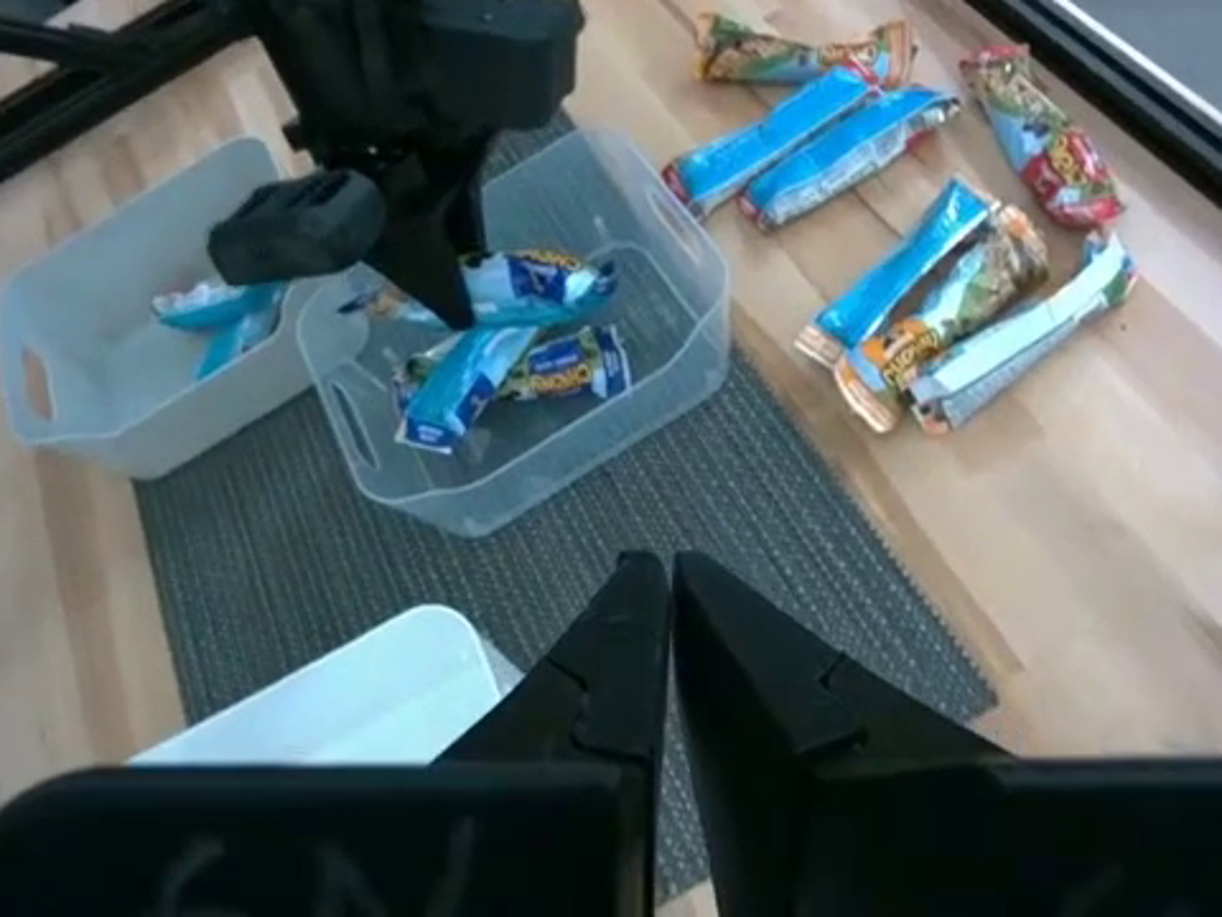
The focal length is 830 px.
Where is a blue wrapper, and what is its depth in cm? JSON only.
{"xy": [854, 317], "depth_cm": 41.1}
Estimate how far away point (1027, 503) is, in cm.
37.6
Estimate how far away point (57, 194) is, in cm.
66.0
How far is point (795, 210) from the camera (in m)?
0.46
